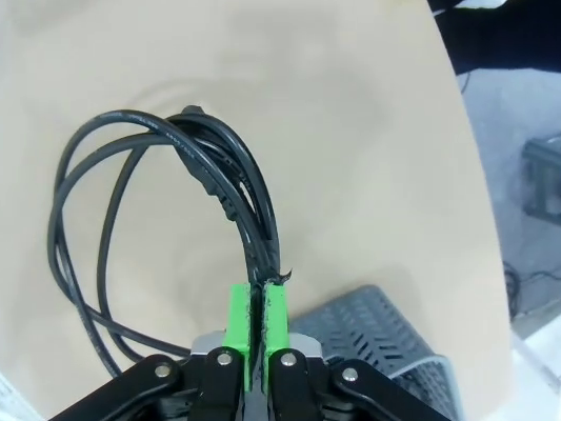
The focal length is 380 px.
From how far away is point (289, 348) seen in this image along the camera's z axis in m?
0.105

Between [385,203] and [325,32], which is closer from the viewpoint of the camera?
[325,32]

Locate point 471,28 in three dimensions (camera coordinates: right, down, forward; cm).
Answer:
(42.6, -40.9, 72.1)

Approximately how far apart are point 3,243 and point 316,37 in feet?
1.131

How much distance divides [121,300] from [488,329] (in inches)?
16.39

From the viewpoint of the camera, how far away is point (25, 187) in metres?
0.293

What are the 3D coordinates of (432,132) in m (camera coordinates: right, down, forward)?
(0.135, -0.070, 0.318)

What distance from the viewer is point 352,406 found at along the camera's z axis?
89 mm

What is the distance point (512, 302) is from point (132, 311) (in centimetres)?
166.7

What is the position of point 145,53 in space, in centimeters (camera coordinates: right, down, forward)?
(-10.7, -12.4, 27.2)

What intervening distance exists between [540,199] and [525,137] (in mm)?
258

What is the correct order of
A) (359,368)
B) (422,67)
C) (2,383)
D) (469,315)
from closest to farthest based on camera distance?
1. (359,368)
2. (422,67)
3. (469,315)
4. (2,383)

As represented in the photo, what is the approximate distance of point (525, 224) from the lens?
1364 mm

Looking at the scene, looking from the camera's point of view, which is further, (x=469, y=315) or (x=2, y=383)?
(x=2, y=383)

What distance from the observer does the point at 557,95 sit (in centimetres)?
120.1

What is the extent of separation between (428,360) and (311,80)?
229mm

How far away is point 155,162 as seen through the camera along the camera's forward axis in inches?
11.87

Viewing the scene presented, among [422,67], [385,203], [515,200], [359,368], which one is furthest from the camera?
[515,200]

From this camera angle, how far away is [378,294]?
346 mm

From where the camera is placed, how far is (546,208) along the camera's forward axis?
1266mm

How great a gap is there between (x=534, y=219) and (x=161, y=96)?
158.3cm

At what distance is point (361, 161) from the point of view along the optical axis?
0.321 metres

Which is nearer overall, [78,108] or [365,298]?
[78,108]
